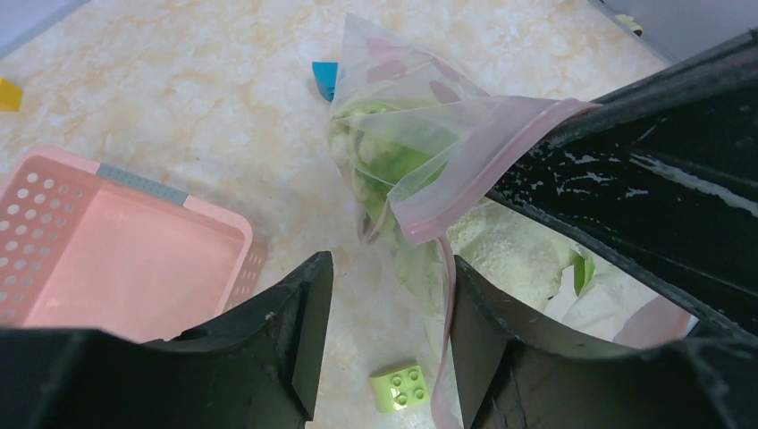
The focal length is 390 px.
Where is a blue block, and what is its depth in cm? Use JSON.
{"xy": [324, 69], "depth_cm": 40.1}
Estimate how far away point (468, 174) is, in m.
0.101
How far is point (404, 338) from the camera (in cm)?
37.2
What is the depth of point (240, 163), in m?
0.409
